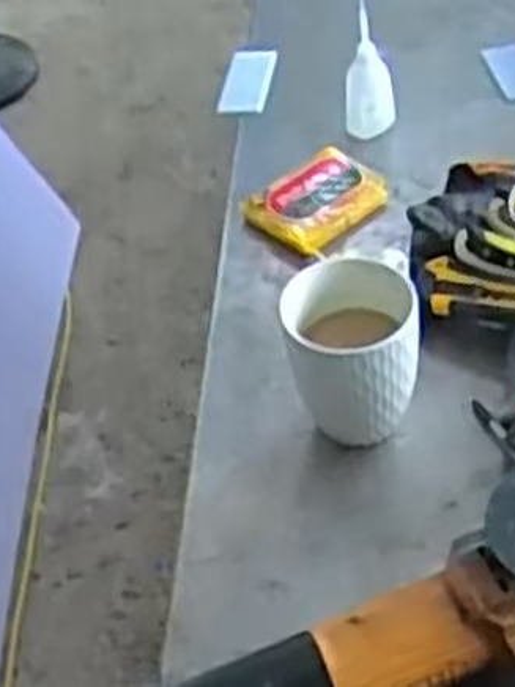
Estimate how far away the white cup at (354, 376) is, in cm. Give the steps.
Endpoints: (349, 252), (349, 446)
Real span: about 12.4 cm
Span in pixels = 446 - 252 = 194 px
Focal length: about 1260 px
Distance = focal length * real span / span in pixels = 1260 * 12.4 / 194 = 80.5 cm
